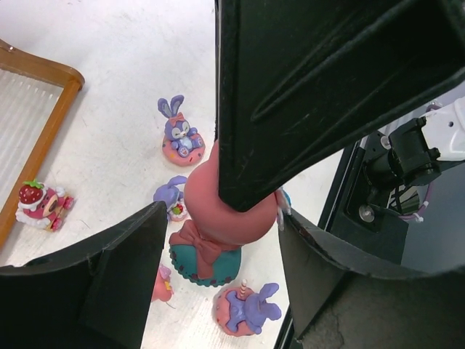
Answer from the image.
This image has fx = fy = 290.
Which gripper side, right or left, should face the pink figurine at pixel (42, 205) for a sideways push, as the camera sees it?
Left
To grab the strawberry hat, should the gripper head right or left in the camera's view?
Left
